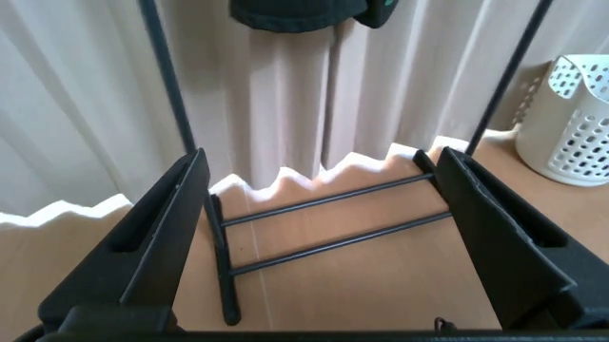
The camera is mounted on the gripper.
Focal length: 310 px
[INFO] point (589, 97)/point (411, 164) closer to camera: Point (589, 97)
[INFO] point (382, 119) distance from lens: 98cm
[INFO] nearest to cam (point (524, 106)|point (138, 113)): Point (138, 113)
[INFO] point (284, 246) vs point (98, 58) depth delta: 21cm
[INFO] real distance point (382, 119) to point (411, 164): 25cm
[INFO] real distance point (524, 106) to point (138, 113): 129cm
